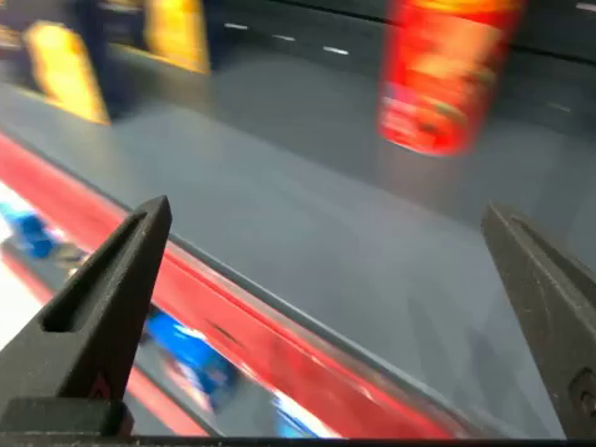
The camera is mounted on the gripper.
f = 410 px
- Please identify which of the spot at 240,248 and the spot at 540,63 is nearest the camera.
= spot at 240,248
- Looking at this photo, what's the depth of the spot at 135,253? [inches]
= 3.8
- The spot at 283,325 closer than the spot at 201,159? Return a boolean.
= True
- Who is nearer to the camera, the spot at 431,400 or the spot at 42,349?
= spot at 42,349
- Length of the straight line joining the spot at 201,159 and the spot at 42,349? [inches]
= 11.2
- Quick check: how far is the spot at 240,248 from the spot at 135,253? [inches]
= 6.9
